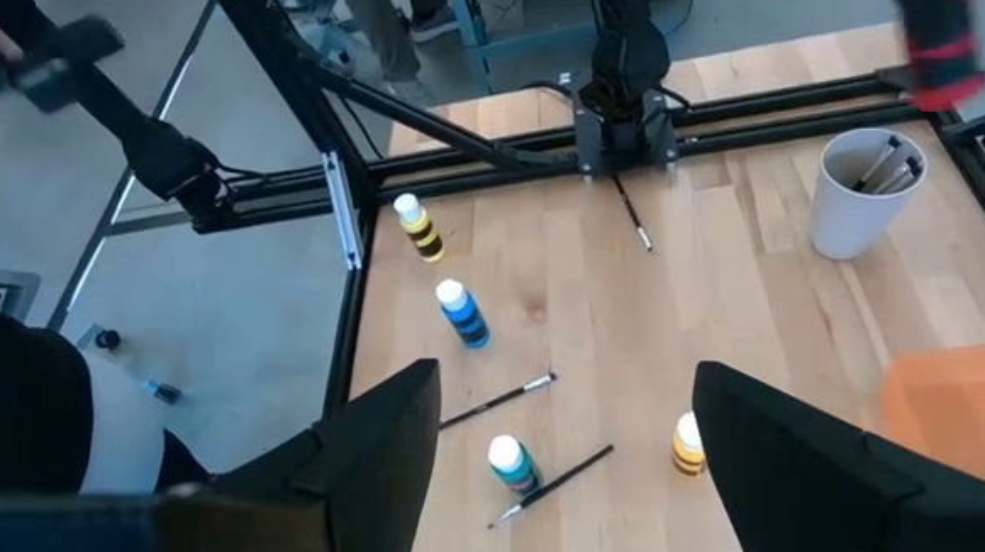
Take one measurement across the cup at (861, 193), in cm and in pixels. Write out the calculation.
Actual size ≈ 8.2 cm
Opposite edges: (820, 162), (892, 216)
Size in the image = √((892 - 820)² + (216 - 162)²) = 90 px
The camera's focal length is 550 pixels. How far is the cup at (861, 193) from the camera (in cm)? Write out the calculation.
Distance = focal length · actual size / size in the image = 550 · 8.2 / 90 = 50.1 cm
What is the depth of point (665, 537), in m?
0.485
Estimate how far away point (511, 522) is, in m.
0.520
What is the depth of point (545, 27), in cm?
195.3
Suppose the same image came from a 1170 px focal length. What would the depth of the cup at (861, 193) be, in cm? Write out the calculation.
Distance = focal length · actual size / size in the image = 1170 · 8.2 / 90 = 106.6 cm
